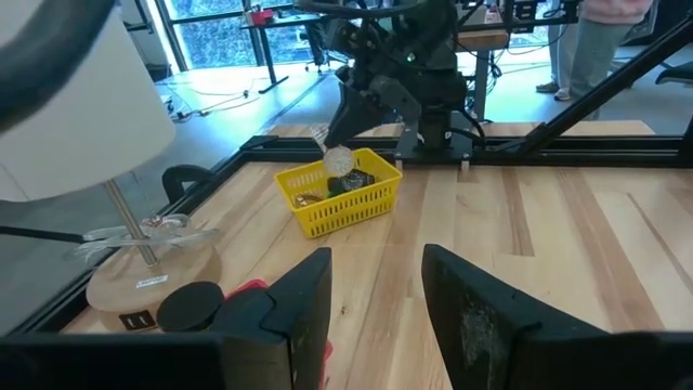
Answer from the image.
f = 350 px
TCP to the yellow basket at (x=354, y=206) along tool axis = 327mm.
the yellow basket sideways distance from gripper = Left: 4mm.
